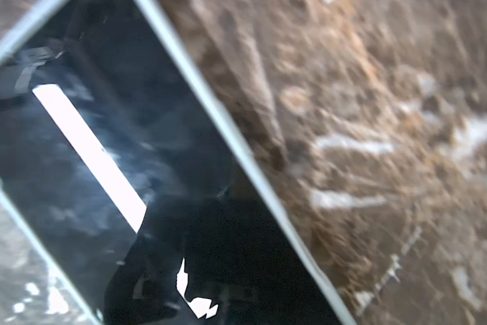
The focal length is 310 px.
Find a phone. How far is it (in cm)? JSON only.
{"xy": [104, 143], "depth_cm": 9.6}
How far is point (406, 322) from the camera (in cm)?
10.5
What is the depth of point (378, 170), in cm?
9.6
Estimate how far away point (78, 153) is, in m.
0.098
